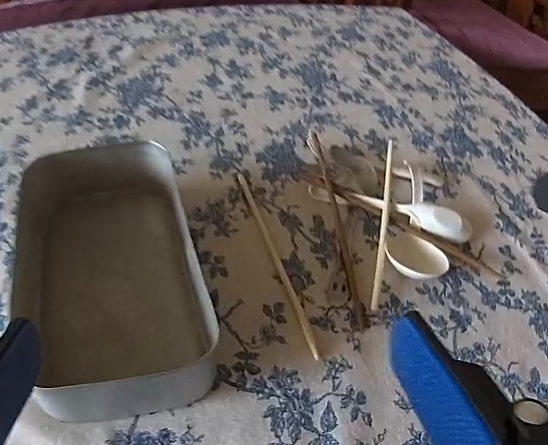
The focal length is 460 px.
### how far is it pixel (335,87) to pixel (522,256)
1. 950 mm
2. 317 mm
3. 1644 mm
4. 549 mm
2. 317 mm

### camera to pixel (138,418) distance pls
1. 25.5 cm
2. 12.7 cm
1. 25.5 cm

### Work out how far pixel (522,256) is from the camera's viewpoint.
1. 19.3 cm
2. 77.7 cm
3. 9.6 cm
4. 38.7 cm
4. 38.7 cm

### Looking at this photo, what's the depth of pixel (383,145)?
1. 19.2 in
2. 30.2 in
1. 19.2 in

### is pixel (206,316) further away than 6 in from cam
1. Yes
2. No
1. Yes

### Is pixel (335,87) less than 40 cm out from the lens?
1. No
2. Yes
1. No

